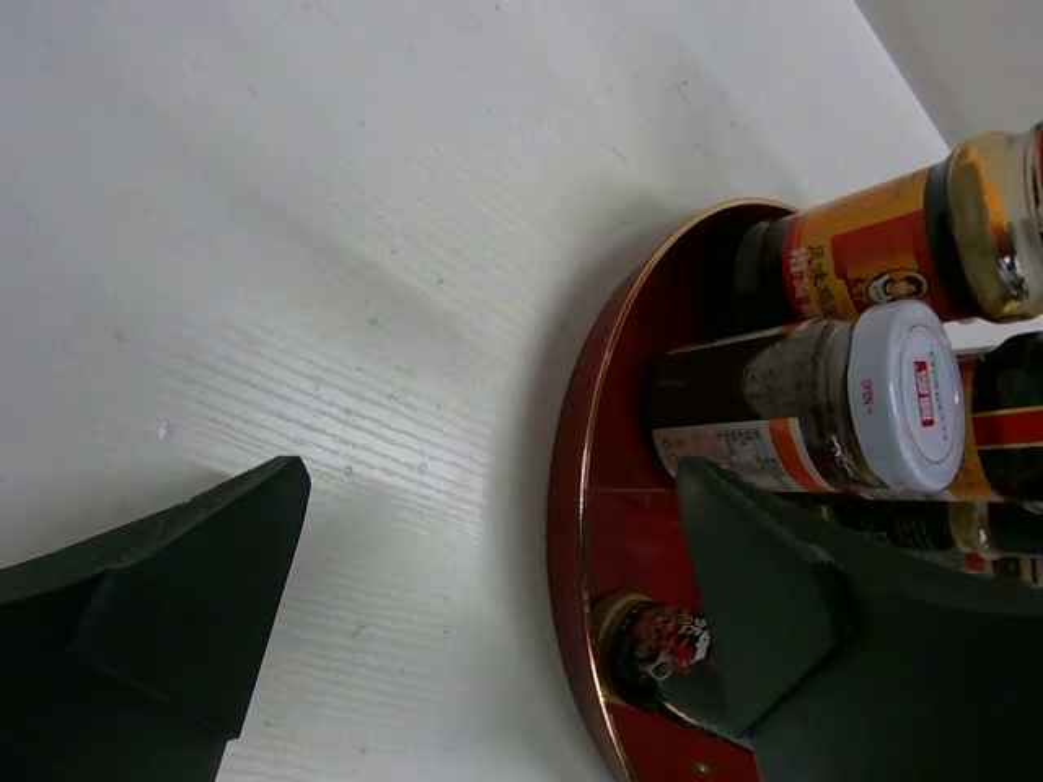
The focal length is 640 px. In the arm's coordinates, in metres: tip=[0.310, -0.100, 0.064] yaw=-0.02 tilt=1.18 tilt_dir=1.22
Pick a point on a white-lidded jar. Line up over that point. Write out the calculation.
White-lidded jar: pixel (817, 406)
Spot straight below the gripper: (383, 480)
Gap right in the picture: about 0.108 m
Gap up in the picture: about 0.023 m
Picture right, in the arm's axes = (cos(yaw), sin(yaw)) = (cos(-0.02), sin(-0.02)) = (1.000, -0.020)
Picture up, in the arm's axes = (-sin(yaw), cos(yaw)) = (0.020, 1.000)
Move = gap right * picture right + gap up * picture up = 0.108 * (1.000, -0.020) + 0.023 * (0.020, 1.000) = (0.108, 0.021) m
Target = tip + move = (0.310, -0.100) + (0.108, 0.021) = (0.418, -0.079) m
Length of the move = sqrt(0.108^2 + 0.021^2) = 0.110 m
Already lined up (within 0.02 m)? 0.110 >= 0.02, so no
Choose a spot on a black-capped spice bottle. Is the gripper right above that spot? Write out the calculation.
Black-capped spice bottle: pixel (942, 235)
Spot straight below the gripper: (383, 480)
Gap right in the picture: about 0.147 m
Gap up in the picture: about 0.082 m
Picture right, in the arm's axes = (cos(yaw), sin(yaw)) = (cos(-0.02), sin(-0.02)) = (1.000, -0.020)
Picture up, in the arm's axes = (-sin(yaw), cos(yaw)) = (0.020, 1.000)
Move = gap right * picture right + gap up * picture up = 0.147 * (1.000, -0.020) + 0.082 * (0.020, 1.000) = (0.149, 0.079) m
Target = tip + move = (0.310, -0.100) + (0.149, 0.079) = (0.459, -0.021) m
Length of the move = sqrt(0.149^2 + 0.079^2) = 0.169 m
Lined up (within 0.02 m)? 0.169 >= 0.02, so no
